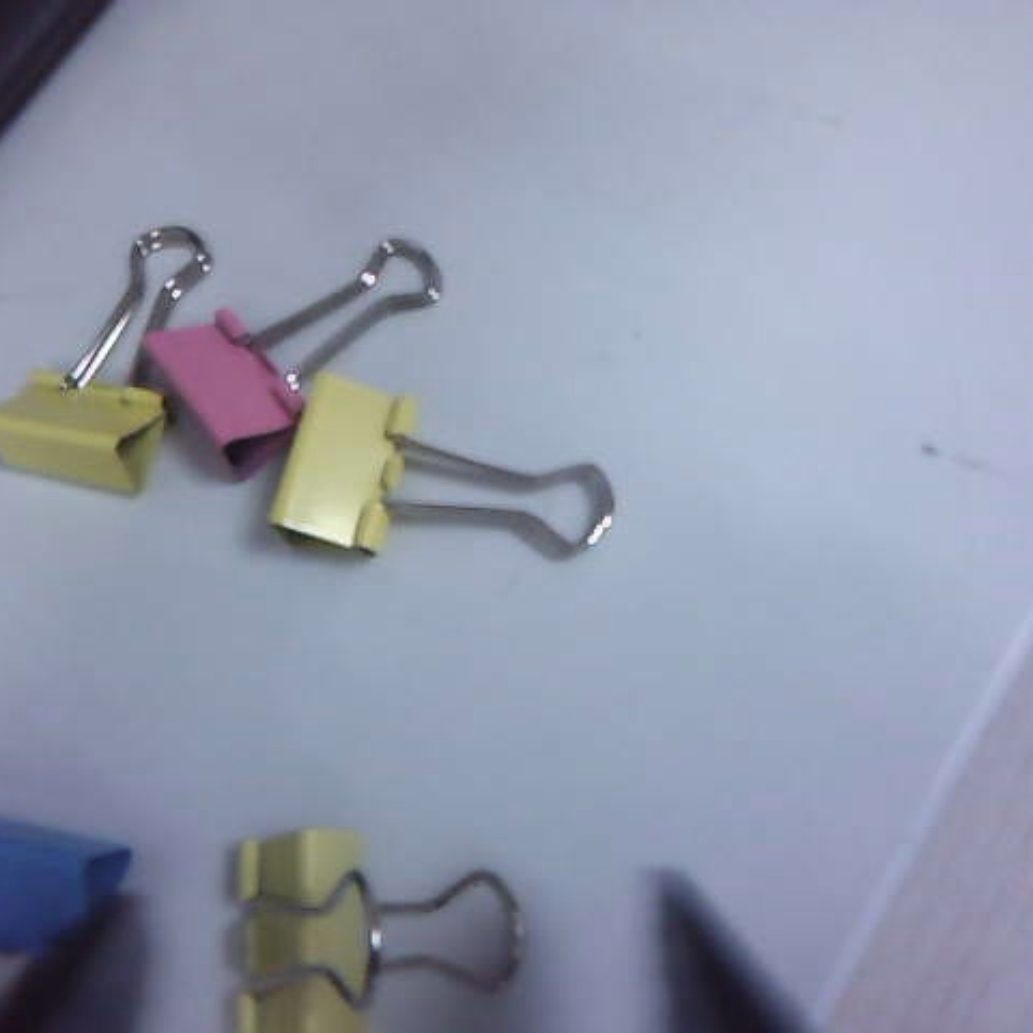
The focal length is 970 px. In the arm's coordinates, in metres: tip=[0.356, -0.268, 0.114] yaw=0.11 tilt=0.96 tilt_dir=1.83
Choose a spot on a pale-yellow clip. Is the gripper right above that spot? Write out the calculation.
Pale-yellow clip: pixel (304, 947)
Spot straight below the gripper: (470, 927)
Offset right in the picture ≈ -0.020 m
Offset up in the picture ≈ -0.003 m
Picture right, in the arm's axes = (cos(yaw), sin(yaw)) = (cos(0.11), sin(0.11)) = (0.994, 0.110)
Picture up, in the arm's axes = (-sin(yaw), cos(yaw)) = (-0.110, 0.994)
Move = offset right × picture right + offset up × picture up = -0.020 × (0.994, 0.110) + (-0.003) × (-0.110, 0.994) = (-0.020, -0.005) m
Target = tip + move = (0.356, -0.268) + (-0.020, -0.005) = (0.336, -0.273) m
Length of the move = √((-0.020)² + (-0.005)²) = 0.021 m
Lined up (within 0.02 m)? 0.021 ≥ 0.02, so no
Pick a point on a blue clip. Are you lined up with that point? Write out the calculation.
Blue clip: pixel (18, 872)
Spot straight below the gripper: (470, 927)
Offset right in the picture ≈ -0.060 m
Offset up in the picture ≈ 0.006 m
Picture right, in the arm's axes = (cos(yaw), sin(yaw)) = (cos(0.11), sin(0.11)) = (0.994, 0.110)
Picture up, in the arm's axes = (-sin(yaw), cos(yaw)) = (-0.110, 0.994)
Move = offset right × picture right + offset up × picture up = -0.060 × (0.994, 0.110) + 0.006 × (-0.110, 0.994) = (-0.060, -0.001) m
Target = tip + move = (0.356, -0.268) + (-0.060, -0.001) = (0.296, -0.269) m
Length of the move = √((-0.060)² + (-0.001)²) = 0.060 m
Lined up (within 0.02 m)? 0.060 ≥ 0.02, so no
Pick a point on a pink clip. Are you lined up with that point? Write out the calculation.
Pink clip: pixel (220, 388)
Spot straight below the gripper: (470, 927)
Offset right in the picture ≈ -0.038 m
Offset up in the picture ≈ 0.075 m
Picture right, in the arm's axes = (cos(yaw), sin(yaw)) = (cos(0.11), sin(0.11)) = (0.994, 0.110)
Picture up, in the arm's axes = (-sin(yaw), cos(yaw)) = (-0.110, 0.994)
Move = offset right × picture right + offset up × picture up = -0.038 × (0.994, 0.110) + 0.075 × (-0.110, 0.994) = (-0.046, 0.070) m
Target = tip + move = (0.356, -0.268) + (-0.046, 0.070) = (0.310, -0.198) m
Length of the move = √((-0.046)² + 0.070²) = 0.084 m
Lined up (within 0.02 m)? 0.084 ≥ 0.02, so no
